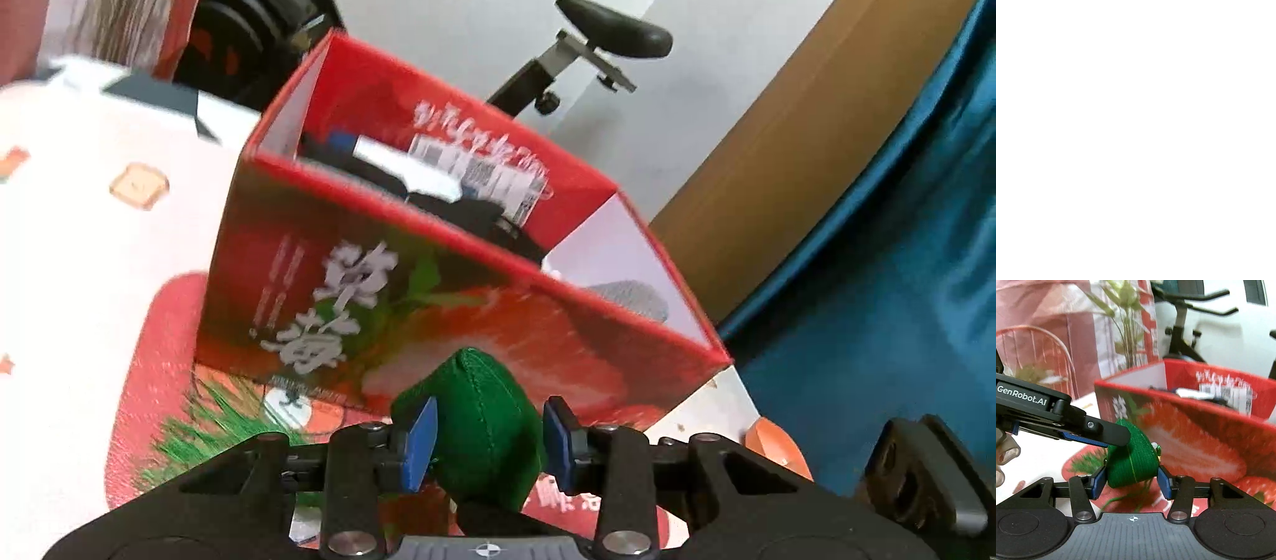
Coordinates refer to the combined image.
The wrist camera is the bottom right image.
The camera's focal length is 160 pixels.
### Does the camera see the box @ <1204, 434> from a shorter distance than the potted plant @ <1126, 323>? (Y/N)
Y.

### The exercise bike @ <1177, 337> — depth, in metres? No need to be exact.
Roughly 0.82 m from the viewpoint.

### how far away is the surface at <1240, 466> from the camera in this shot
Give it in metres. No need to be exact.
Close to 0.14 m.

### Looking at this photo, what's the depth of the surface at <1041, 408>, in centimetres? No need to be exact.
About 9 cm from the camera.

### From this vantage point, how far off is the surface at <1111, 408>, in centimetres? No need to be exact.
25 cm, roughly.

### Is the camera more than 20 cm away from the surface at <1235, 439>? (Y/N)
N.

